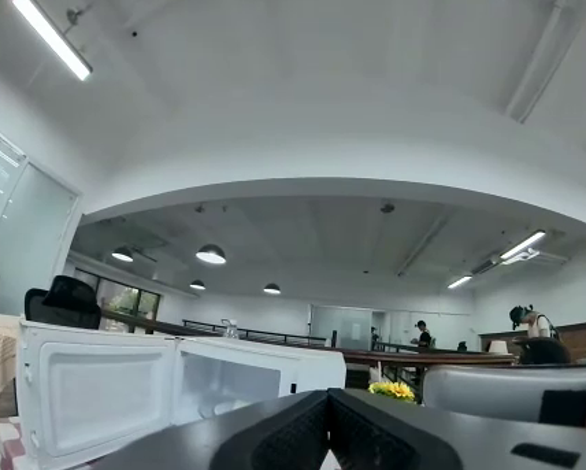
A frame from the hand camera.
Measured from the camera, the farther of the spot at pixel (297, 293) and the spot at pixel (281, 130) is the spot at pixel (297, 293).
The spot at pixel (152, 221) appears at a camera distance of 4.8 m.
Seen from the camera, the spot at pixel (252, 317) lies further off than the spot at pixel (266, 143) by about 3.6 m.
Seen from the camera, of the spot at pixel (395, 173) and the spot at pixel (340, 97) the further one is the spot at pixel (340, 97).
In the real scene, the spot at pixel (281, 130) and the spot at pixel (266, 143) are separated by 0.2 m, point to point.
